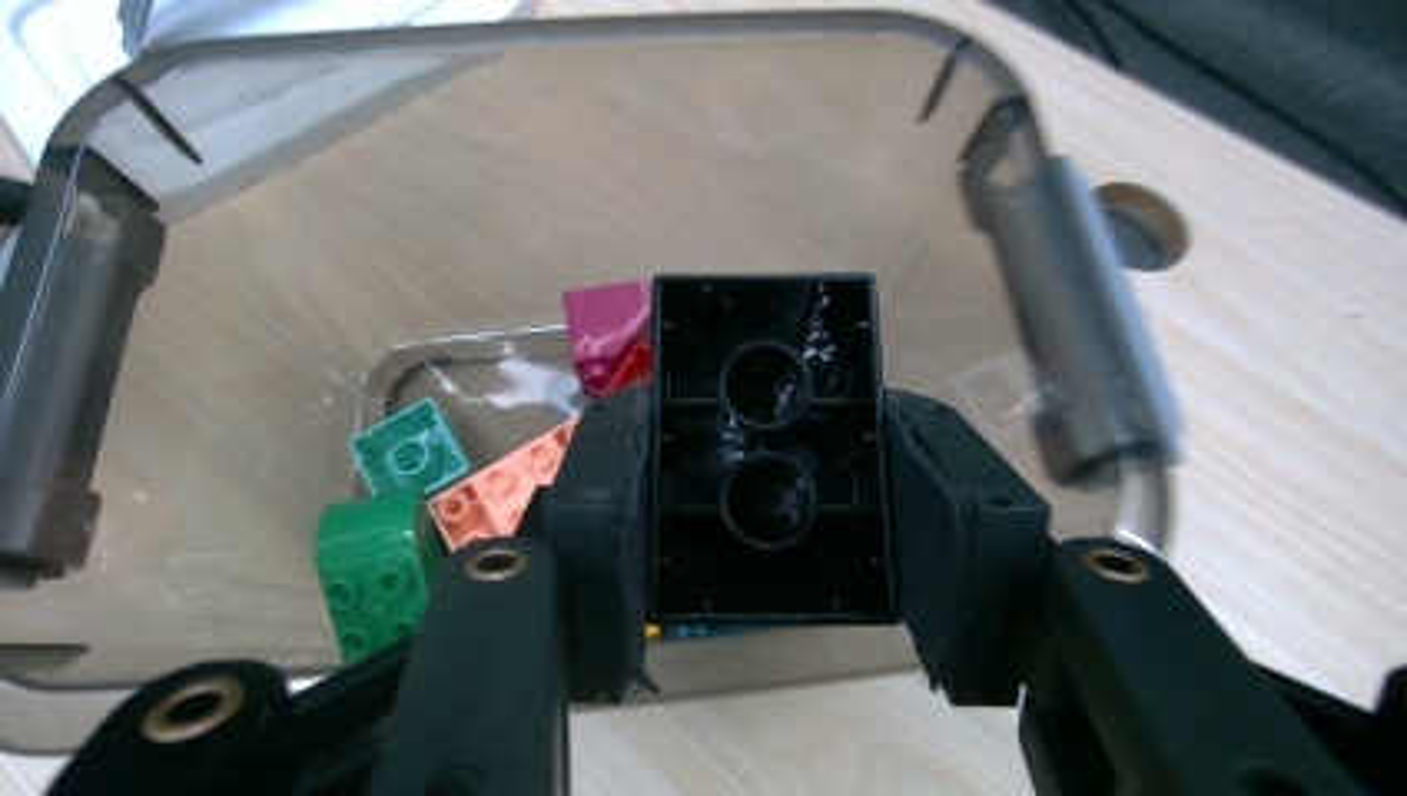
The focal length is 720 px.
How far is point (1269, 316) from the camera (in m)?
0.311
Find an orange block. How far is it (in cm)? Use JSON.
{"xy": [476, 509], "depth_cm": 24.1}
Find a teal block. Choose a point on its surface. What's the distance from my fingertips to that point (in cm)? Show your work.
Where the fingertips would meet: pixel (759, 439), depth ≈ 11.2 cm
Teal block: pixel (406, 456), depth ≈ 25.0 cm
Ahead = object depth - fingertip depth = 25.0 - 11.2 = 13.8 cm
Right of the fingertips ≈ -11.2 cm
Down from the fingertips ≈ 1.4 cm
Straight-line distance = sqrt(ahead^2 + right^2 + down^2) = sqrt(13.8^2 + (-11.2)^2 + 1.4^2) = 17.8 cm
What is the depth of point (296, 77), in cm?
18.5
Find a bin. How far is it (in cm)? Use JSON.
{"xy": [343, 197], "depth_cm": 32.0}
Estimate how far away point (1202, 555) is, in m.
0.268
